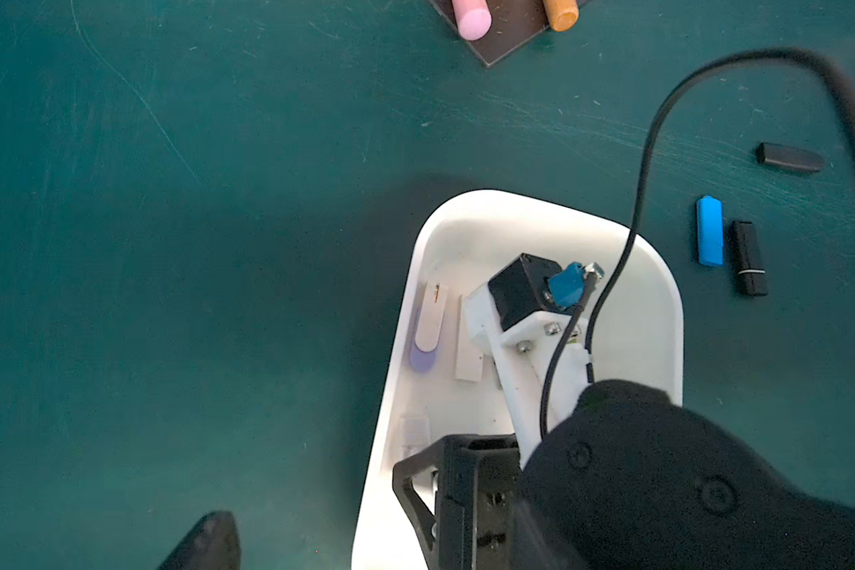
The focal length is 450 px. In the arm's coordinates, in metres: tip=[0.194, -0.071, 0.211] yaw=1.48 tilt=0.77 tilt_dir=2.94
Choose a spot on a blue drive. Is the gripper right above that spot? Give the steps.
Blue drive: pixel (708, 206)
Spot straight below the gripper: (344, 427)
Gap right in the image ≈ 0.278 m
Gap up in the image ≈ 0.147 m
Image right, in the arm's axes = (cos(yaw), sin(yaw)) = (cos(1.48), sin(1.48)) = (0.091, 0.996)
Image up, in the arm's axes = (-sin(yaw), cos(yaw)) = (-0.996, 0.091)
Move = gap right × image right + gap up × image up = 0.278 × (0.091, 0.996) + 0.147 × (-0.996, 0.091) = (-0.121, 0.290) m
New position = tip + move = (0.194, -0.071) + (-0.121, 0.290) = (0.073, 0.219) m
Distance to move = √((-0.121)² + 0.290²) = 0.314 m
Lined up (within 0.02 m)? 0.314 ≥ 0.02, so no
